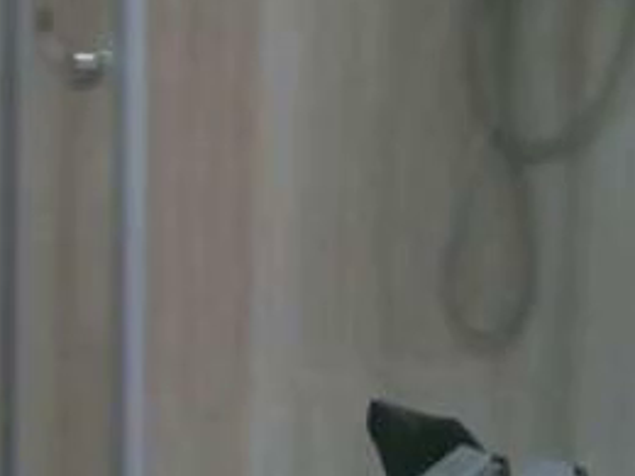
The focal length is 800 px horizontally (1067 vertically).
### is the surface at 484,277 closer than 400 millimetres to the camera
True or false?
False.

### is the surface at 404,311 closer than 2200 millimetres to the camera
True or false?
True.

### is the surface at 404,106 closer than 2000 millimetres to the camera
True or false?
True.

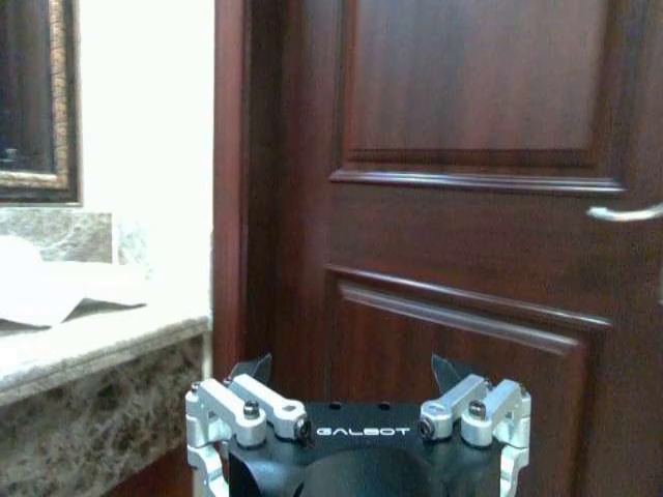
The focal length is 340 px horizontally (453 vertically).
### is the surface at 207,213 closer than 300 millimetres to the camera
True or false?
False.

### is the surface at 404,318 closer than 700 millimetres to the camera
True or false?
True.

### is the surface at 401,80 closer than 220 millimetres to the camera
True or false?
False.

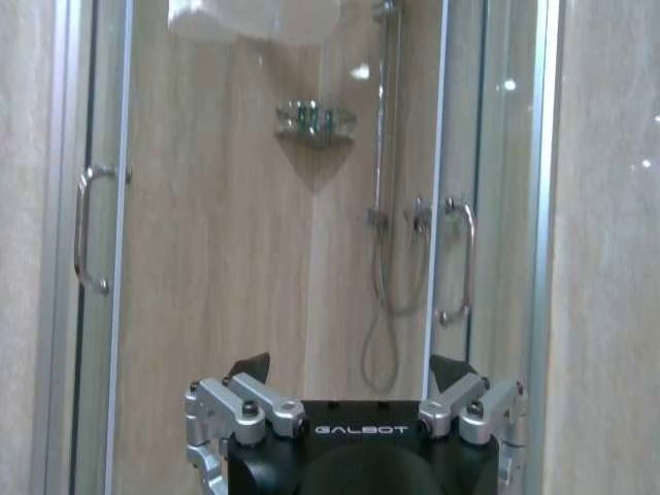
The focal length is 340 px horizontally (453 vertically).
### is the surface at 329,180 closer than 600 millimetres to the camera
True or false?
False.

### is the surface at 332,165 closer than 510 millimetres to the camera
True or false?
False.

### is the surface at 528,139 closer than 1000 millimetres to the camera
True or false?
True.

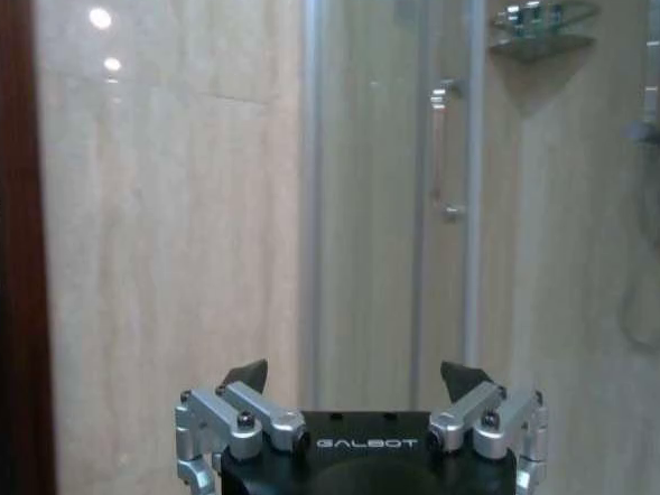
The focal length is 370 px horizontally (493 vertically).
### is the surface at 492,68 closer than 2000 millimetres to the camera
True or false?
True.

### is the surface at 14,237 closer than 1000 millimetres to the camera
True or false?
True.

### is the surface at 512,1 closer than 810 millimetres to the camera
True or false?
False.

